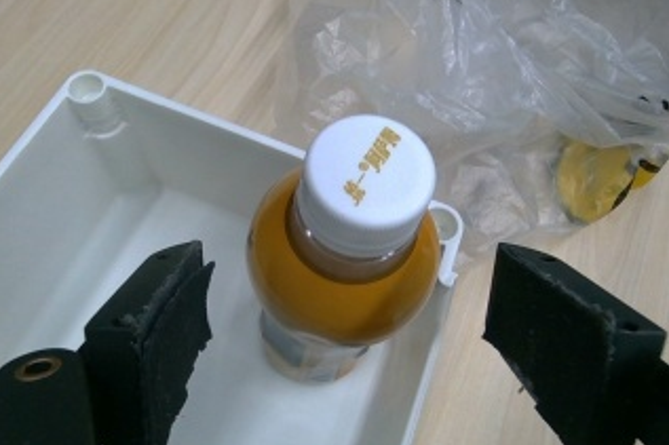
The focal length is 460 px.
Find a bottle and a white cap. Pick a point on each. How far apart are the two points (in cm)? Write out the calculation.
Bottle: at (342, 239), depth ≈ 10.4 cm
White cap: at (368, 176), depth ≈ 10.0 cm
Offset across the image ≈ 1.5 cm
Depth offset = 10.4 − 10.0 = 0.4 cm
Distance = √(offset across the image² + depth offset²) = √(1.5² + 0.4²) = 1.6 cm
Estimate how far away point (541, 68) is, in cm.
22.6
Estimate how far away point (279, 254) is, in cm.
12.6
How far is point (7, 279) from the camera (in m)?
0.215
